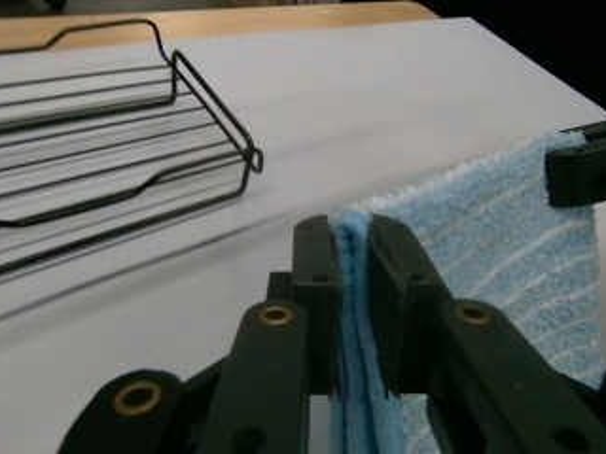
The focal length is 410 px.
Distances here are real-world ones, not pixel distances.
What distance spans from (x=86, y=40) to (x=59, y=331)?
0.30 metres

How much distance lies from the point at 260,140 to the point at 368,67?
0.19 m

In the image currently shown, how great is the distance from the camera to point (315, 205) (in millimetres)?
285

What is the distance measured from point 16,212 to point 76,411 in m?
0.12

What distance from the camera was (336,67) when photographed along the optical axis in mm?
419

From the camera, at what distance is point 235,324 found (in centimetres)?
21.6

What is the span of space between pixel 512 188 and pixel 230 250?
0.15 meters

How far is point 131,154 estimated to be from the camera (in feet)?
0.91

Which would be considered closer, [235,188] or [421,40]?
[235,188]

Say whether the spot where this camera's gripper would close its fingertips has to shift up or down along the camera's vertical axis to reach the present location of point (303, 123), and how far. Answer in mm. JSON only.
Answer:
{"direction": "up", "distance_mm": 93}

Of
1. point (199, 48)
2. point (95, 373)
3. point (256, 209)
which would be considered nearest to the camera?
point (95, 373)

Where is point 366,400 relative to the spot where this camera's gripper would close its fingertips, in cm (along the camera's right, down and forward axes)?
(0.4, 3.1, -2.2)

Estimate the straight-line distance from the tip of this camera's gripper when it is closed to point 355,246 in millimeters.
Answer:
16

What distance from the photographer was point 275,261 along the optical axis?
0.810ft

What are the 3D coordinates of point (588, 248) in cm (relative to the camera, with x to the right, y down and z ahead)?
(12.4, 0.9, 17.6)

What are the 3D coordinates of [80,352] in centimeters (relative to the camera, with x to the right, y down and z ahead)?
(-10.3, 5.8, 19.0)

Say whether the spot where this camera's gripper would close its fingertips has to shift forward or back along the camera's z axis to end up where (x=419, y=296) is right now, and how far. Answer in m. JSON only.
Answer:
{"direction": "back", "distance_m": 0.040}

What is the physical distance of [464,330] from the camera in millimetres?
64

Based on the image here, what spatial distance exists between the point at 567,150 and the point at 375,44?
363 mm

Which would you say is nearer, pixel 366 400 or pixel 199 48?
pixel 366 400

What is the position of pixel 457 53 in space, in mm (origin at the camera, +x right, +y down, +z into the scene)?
(194, -218, 514)

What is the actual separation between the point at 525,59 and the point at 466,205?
533 millimetres

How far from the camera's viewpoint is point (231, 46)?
1.307 feet

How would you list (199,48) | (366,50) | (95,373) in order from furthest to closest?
(366,50)
(199,48)
(95,373)

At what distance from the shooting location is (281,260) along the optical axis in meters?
0.25

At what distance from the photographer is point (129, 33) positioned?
1.329 ft

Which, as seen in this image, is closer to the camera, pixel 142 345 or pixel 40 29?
pixel 142 345
